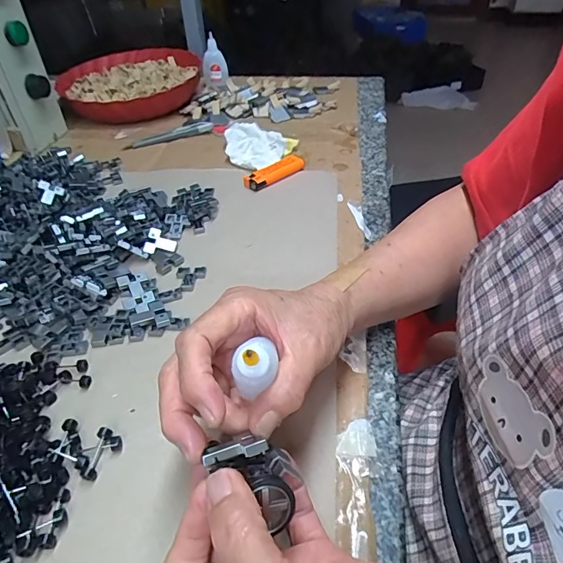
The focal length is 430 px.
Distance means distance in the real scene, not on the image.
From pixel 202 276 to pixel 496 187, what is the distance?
0.840ft

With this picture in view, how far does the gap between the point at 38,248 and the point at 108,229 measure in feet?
0.213

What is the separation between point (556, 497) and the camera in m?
0.179

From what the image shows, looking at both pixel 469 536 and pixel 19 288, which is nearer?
pixel 469 536

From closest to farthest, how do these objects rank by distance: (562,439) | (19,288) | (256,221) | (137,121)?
(562,439), (19,288), (256,221), (137,121)

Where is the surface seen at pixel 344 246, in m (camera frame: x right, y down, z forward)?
(0.064, -0.035, 0.435)

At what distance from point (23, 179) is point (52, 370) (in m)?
0.265

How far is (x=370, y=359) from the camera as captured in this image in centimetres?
33.7

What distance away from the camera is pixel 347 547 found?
0.772 ft

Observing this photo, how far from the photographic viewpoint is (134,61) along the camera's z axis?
31.44 inches

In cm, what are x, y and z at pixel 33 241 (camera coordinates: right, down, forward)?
(-23.6, -3.8, 41.1)

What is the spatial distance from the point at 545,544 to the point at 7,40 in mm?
721

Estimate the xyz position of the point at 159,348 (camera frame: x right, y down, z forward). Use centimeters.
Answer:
(-9.6, 5.3, 33.8)

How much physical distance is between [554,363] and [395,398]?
147mm

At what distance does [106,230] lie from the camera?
1.395 ft

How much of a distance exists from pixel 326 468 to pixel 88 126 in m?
0.643

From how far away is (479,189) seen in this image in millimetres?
347

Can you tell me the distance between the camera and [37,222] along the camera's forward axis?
0.453m

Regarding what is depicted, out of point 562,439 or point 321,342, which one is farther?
point 321,342

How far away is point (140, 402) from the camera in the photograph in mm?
302

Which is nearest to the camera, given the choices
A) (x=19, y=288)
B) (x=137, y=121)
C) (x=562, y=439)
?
(x=562, y=439)

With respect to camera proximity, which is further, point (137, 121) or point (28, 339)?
point (137, 121)

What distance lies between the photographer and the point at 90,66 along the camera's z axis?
0.754 meters
